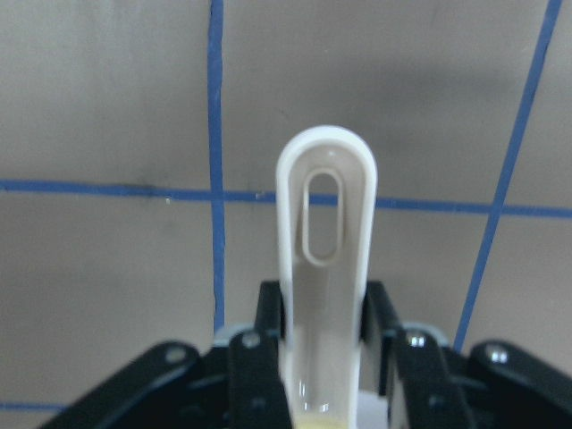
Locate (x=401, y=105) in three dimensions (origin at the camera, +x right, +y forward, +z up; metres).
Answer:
(0.082, 0.303, 0.079)

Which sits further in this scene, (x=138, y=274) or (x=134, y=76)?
(x=138, y=274)

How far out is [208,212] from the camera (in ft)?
1.079

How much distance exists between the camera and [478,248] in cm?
34.6

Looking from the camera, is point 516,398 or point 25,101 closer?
point 516,398

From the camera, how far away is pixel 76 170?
1.035 ft

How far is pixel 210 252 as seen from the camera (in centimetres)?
34.1

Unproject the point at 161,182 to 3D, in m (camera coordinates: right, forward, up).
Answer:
(-0.099, 0.320, 0.024)

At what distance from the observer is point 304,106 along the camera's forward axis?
0.990ft

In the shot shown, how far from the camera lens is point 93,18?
279 millimetres

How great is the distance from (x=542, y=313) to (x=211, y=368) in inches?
14.38

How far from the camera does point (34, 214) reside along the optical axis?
327 millimetres

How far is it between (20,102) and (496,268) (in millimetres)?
397

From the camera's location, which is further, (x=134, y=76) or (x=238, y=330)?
(x=134, y=76)

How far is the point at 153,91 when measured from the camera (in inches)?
11.66

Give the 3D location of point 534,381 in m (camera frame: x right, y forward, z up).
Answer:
(0.056, 0.094, -0.038)

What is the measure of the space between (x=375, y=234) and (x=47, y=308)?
0.288m

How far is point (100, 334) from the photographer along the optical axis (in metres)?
0.367

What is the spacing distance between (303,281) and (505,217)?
0.820 feet

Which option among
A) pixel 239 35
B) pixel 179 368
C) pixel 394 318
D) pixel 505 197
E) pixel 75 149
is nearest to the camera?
pixel 179 368

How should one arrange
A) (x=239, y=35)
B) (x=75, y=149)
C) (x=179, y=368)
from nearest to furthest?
(x=179, y=368) → (x=239, y=35) → (x=75, y=149)

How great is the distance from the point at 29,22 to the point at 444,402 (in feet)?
1.090

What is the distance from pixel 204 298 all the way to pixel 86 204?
0.400 ft
